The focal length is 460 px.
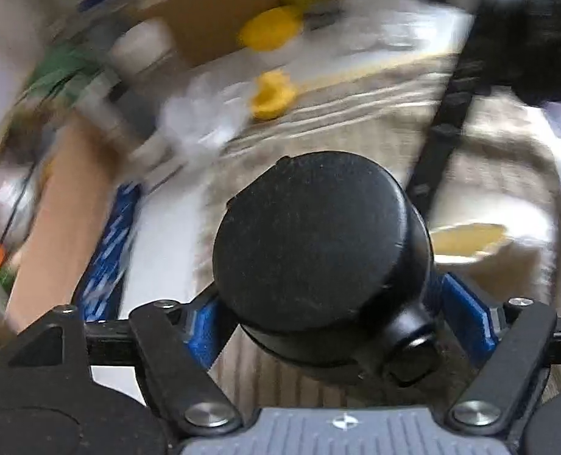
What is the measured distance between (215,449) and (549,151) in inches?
13.66

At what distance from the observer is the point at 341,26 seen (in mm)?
512

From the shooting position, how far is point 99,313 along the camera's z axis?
437 millimetres

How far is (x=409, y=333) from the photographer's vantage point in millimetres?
101

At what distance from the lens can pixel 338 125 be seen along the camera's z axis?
1.414 ft

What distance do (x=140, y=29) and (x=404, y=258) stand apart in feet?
1.754

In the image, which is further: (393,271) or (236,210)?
(236,210)

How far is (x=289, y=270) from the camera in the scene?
110 millimetres

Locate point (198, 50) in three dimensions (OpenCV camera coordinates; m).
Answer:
(-0.115, -0.233, 0.574)

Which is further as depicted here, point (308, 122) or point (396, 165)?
point (308, 122)

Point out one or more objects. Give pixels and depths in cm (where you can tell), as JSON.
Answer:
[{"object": "sponge", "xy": [470, 240]}, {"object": "black cylindrical container", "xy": [321, 252], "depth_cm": 10.9}]

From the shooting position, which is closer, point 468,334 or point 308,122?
point 468,334

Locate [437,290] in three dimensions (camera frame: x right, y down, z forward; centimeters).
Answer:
(4.1, 1.7, 11.6)

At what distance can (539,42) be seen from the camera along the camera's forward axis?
0.608 ft

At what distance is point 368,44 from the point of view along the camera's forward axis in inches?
18.54

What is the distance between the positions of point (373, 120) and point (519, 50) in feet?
0.741

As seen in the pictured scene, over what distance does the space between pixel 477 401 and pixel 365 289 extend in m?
0.041

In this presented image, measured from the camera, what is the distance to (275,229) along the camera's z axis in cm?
11.8
